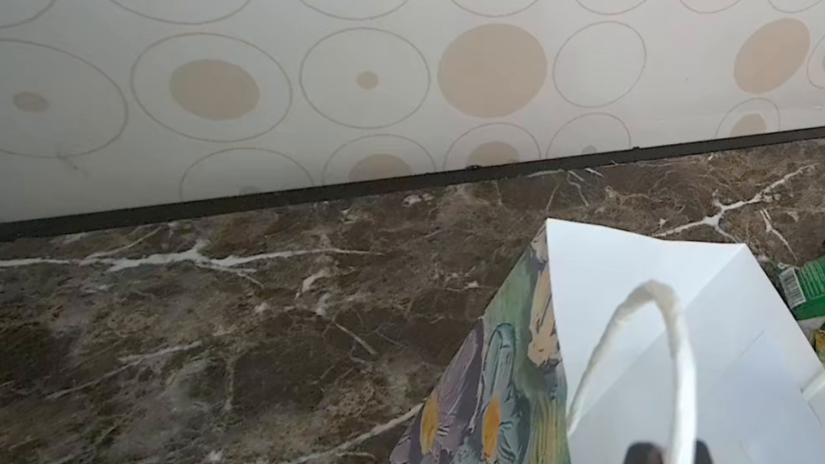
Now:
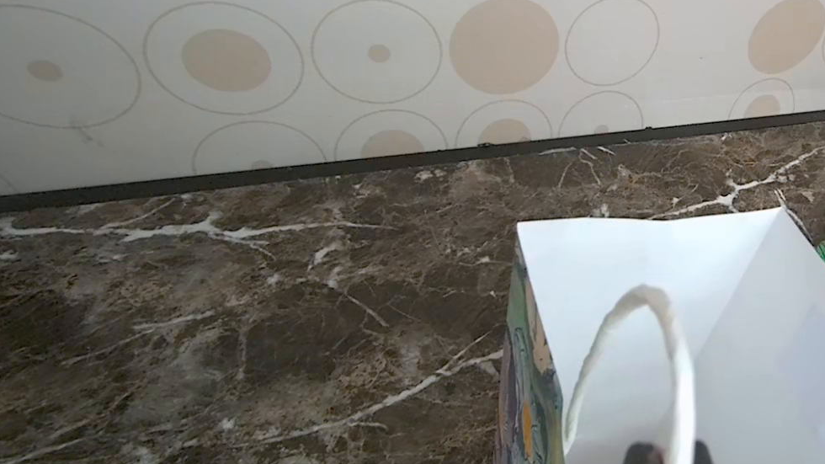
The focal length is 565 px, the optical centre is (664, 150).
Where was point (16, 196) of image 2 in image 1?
[0, 226]
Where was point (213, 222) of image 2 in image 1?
[200, 250]
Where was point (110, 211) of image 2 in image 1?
[96, 241]
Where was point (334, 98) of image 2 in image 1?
[322, 124]
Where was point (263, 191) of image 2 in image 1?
[251, 218]
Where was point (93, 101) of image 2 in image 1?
[80, 131]
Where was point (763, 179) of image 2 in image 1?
[749, 199]
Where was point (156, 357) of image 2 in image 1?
[142, 389]
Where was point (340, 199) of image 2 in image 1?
[328, 225]
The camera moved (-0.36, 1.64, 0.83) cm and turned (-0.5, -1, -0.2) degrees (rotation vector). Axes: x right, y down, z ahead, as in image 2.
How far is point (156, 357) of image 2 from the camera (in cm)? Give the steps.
Match in image 1: (142, 389)
Lens distortion: small, but non-square pixels can throw off triangulation
Estimated depth ≈ 39.3 cm
